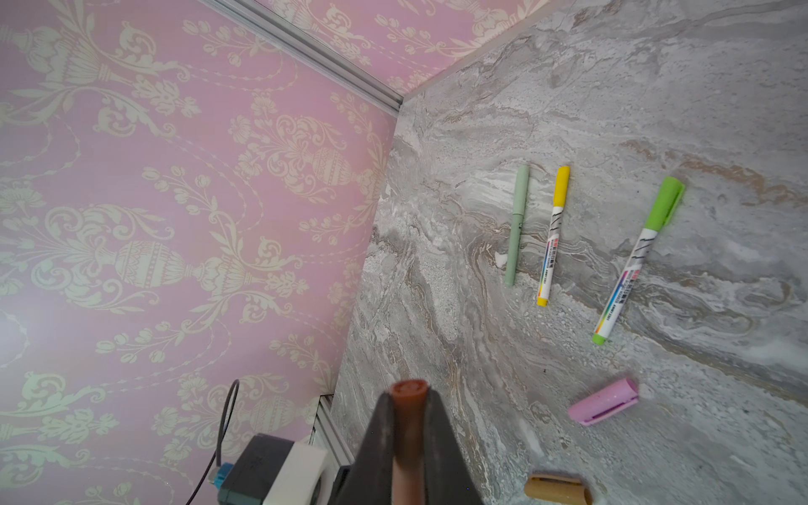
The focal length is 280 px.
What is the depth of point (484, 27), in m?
0.469
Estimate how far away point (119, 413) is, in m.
0.513
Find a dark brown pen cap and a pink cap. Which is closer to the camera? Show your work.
Dark brown pen cap: at (408, 408), depth: about 8.4 cm
Pink cap: at (605, 401), depth: about 23.2 cm
Comparison: 8.4 < 23.2
Answer: dark brown pen cap
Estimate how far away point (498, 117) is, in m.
0.415
